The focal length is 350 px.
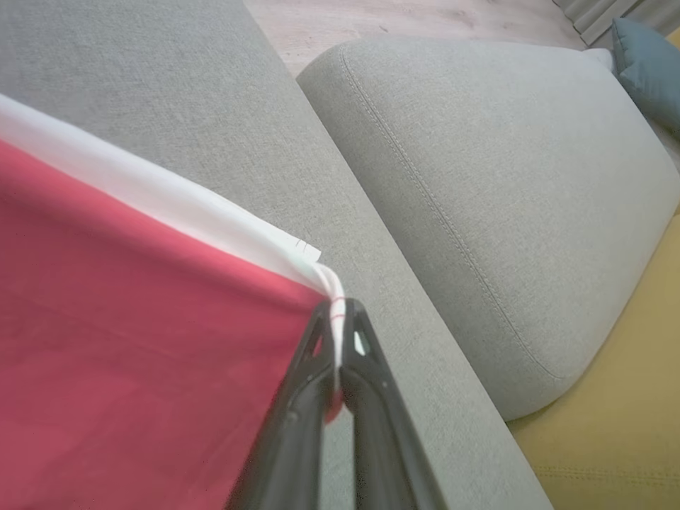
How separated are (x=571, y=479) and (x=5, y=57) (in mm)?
594

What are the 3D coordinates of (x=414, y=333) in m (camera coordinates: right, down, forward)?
(0.059, 0.061, 0.270)

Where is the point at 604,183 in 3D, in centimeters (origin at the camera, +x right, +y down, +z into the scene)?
(47.1, -12.8, 62.8)

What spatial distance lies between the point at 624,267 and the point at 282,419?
27.24 inches

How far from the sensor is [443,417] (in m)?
0.246

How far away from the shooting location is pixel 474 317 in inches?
16.17

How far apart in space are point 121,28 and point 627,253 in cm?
74.1

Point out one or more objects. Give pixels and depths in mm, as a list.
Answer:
- blue pillow (673, 85): 1081 mm

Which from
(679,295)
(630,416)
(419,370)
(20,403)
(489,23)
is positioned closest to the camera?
(20,403)

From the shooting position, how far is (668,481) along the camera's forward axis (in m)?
0.283

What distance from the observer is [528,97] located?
1.995 ft

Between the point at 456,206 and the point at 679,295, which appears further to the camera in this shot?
the point at 679,295

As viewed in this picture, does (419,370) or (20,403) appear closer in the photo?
(20,403)

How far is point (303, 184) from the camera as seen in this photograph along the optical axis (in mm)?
279

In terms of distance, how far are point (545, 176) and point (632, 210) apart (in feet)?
0.991

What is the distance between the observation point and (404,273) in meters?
0.302

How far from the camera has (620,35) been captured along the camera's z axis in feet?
3.944

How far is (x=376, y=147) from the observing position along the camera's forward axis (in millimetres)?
441
